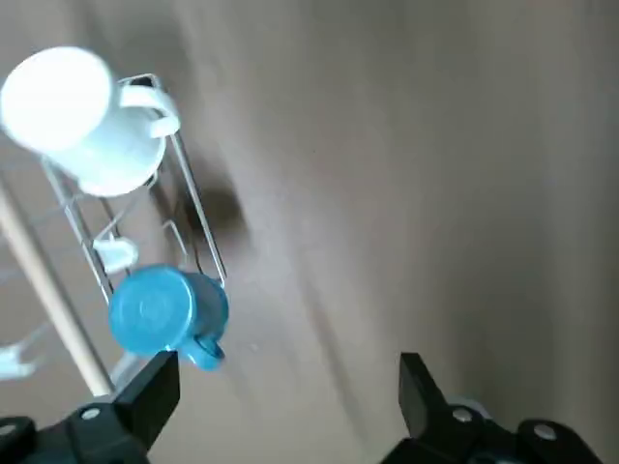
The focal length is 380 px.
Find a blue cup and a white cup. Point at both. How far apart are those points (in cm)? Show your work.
Blue cup: pixel (167, 310), depth ≈ 26.7 cm
White cup: pixel (92, 121), depth ≈ 21.1 cm
Gap in the image plane ≈ 12.0 cm
Depth gap = 26.7 - 21.1 = 5.6 cm
Total distance = sqrt(gap in the image plane^2 + depth gap^2) = sqrt(12.0^2 + 5.6^2) = 13.2 cm
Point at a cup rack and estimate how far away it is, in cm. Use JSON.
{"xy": [196, 208], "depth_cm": 39.8}
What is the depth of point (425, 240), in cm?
43.0
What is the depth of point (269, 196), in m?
0.401
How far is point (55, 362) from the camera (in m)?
0.449
